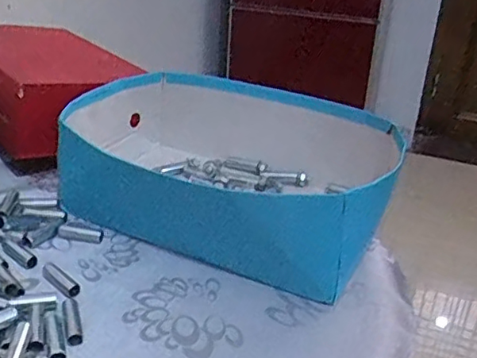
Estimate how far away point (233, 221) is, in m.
0.518
